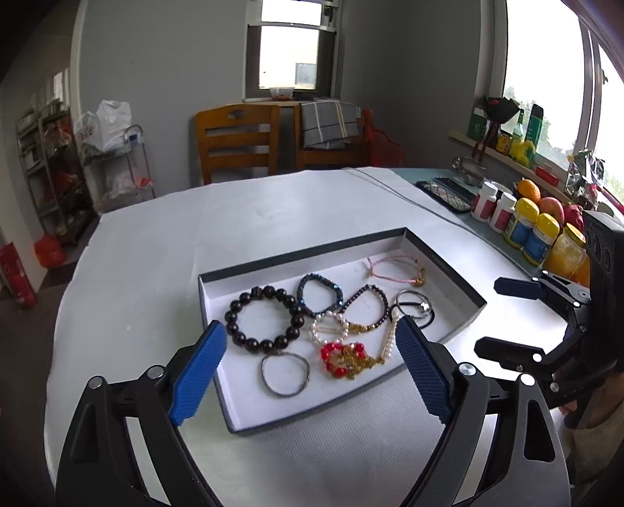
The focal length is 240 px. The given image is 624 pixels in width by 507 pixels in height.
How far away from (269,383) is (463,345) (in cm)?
22.4

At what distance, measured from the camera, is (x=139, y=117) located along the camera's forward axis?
78.4 centimetres

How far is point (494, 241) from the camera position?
0.418m

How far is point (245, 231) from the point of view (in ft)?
1.255

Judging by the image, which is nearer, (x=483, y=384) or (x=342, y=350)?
(x=483, y=384)

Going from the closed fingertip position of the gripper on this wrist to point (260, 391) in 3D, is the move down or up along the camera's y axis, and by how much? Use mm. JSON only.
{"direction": "down", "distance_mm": 87}

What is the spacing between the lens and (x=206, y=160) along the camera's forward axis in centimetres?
105.2

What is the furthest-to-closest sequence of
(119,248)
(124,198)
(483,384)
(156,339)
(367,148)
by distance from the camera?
(367,148), (124,198), (119,248), (156,339), (483,384)

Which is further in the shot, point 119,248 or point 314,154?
point 314,154

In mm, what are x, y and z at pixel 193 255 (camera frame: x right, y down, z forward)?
(-178, -4, 330)

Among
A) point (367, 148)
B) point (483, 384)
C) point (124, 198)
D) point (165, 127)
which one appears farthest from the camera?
point (367, 148)

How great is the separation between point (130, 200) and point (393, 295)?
3.622 ft

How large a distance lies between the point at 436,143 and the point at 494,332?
3.591 ft

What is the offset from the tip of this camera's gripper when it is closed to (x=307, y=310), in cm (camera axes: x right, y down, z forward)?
(-0.4, 2.3, 12.6)

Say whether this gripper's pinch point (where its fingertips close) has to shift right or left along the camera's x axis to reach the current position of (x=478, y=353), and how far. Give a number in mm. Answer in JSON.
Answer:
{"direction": "right", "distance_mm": 117}

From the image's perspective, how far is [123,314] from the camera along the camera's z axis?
0.767ft

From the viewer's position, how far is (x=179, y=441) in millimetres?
42

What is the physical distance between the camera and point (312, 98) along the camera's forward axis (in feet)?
3.640

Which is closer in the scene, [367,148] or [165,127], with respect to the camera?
[165,127]

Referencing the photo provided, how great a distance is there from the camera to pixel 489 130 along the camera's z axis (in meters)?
0.729

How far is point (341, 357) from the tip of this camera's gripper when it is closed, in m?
0.107

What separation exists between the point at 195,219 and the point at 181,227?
3.4 cm

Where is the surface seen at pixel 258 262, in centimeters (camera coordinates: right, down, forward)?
(-6.1, 0.5, 26.8)

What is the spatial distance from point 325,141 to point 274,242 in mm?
948

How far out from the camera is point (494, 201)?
43.6 centimetres

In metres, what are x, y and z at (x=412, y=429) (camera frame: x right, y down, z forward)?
(0.091, 0.157, 0.164)

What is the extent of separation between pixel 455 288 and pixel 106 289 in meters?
0.495
